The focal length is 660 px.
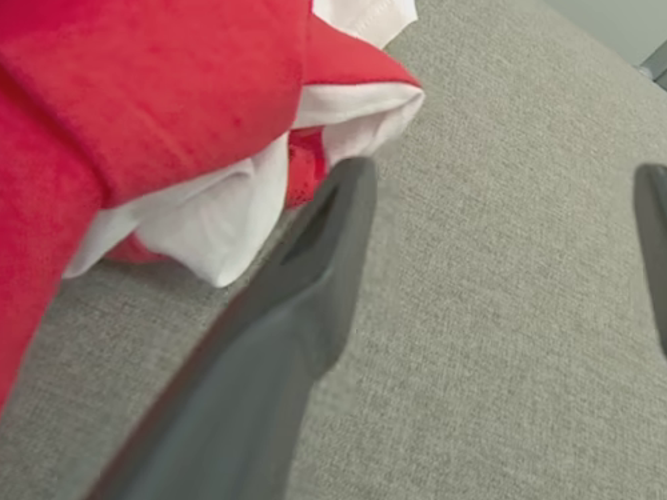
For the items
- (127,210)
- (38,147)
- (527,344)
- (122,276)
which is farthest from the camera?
(527,344)

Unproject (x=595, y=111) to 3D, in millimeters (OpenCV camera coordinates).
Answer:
(140, -73, 328)

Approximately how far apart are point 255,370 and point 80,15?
0.082 metres

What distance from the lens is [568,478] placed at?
209mm

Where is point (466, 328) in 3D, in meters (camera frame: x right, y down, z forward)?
(0.044, 0.026, 0.219)

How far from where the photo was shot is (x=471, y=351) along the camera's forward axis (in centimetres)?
21.5

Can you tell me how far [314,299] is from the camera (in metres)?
0.083

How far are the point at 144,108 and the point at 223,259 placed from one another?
53 millimetres

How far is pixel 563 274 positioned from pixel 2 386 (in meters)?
0.191

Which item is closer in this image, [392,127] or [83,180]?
[83,180]

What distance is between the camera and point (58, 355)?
0.563 ft

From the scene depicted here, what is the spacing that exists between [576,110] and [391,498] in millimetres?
220

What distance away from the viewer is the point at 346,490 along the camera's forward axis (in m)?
0.183

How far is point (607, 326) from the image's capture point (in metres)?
0.246

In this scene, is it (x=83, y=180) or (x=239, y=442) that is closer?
(x=239, y=442)

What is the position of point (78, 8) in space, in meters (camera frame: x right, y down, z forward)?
(-0.046, -0.044, 0.124)

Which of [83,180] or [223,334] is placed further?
[83,180]

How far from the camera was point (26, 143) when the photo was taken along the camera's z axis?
12.2 cm

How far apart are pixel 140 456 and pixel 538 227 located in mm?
214

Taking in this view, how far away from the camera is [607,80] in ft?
1.194

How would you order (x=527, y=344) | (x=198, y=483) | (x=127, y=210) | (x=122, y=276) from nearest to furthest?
(x=198, y=483), (x=127, y=210), (x=122, y=276), (x=527, y=344)

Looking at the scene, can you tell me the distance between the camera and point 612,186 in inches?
11.64
